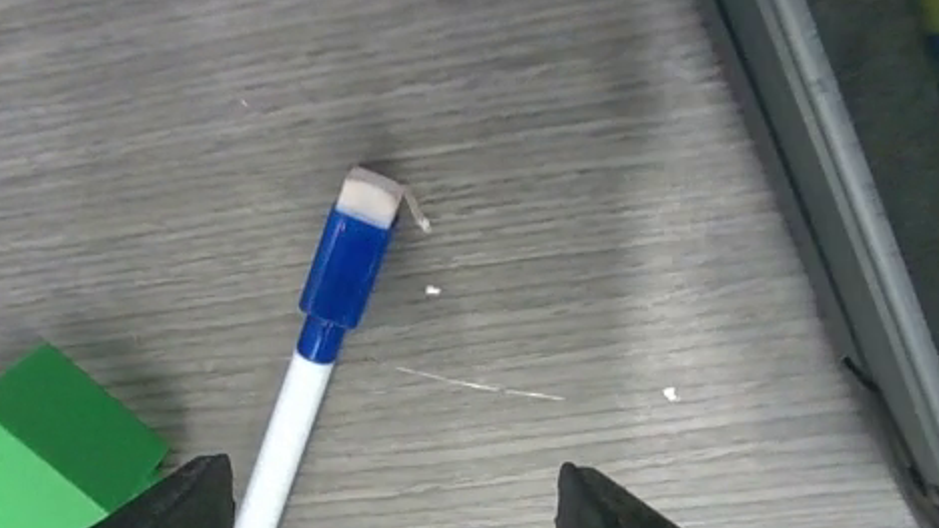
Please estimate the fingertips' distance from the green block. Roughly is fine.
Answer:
0.08 m.
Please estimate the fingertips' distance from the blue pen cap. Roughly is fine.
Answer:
0.05 m.
